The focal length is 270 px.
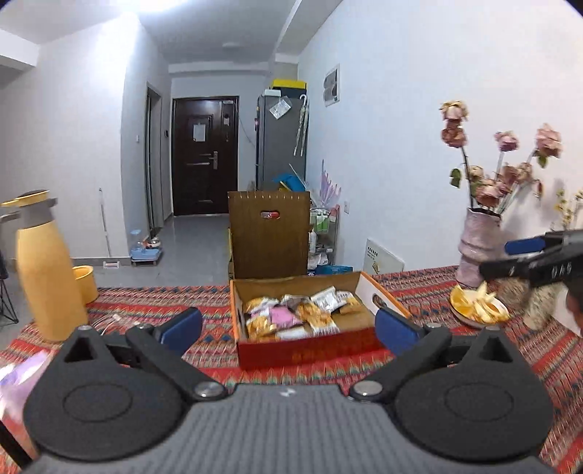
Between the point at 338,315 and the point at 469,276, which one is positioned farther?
the point at 469,276

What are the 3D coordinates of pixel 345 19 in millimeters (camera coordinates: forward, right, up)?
(1650, 459, 1839)

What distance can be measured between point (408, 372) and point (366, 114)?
72.95 inches

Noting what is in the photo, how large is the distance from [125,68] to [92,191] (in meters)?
1.293

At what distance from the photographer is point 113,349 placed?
0.077 m

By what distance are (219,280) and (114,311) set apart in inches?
73.09

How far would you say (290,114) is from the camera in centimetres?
286.7

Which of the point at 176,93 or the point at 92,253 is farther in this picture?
the point at 176,93

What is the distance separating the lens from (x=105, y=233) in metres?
2.372

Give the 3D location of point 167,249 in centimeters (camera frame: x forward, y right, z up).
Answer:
(301.5, -145.4, -7.8)

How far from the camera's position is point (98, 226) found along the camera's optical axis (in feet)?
7.648

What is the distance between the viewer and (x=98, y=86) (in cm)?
188.1

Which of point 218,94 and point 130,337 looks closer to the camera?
point 130,337

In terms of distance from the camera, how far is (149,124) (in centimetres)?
315.5

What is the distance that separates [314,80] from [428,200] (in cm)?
215.0

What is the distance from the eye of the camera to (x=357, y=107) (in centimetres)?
172.3

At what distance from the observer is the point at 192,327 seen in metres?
0.122

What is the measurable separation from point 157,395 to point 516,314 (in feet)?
2.774

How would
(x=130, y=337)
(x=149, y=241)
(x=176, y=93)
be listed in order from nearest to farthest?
(x=130, y=337) < (x=149, y=241) < (x=176, y=93)

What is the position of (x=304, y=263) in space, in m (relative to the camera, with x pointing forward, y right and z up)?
(1.353, 0.072, -0.099)

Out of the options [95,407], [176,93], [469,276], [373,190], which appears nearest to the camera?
[95,407]

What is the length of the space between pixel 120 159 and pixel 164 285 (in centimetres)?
132.9

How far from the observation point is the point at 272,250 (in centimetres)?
131.3
